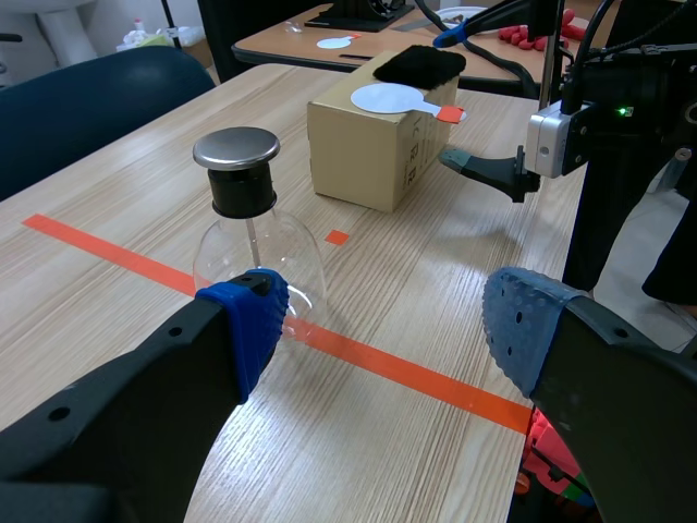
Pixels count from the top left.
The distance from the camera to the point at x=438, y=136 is fifty-one centimetres.
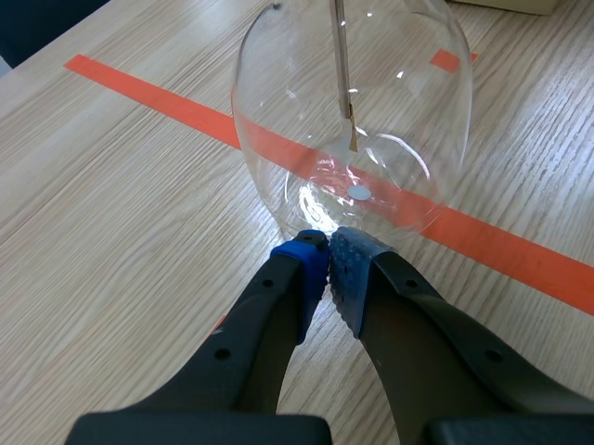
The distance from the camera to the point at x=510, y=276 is fifteen centimetres.
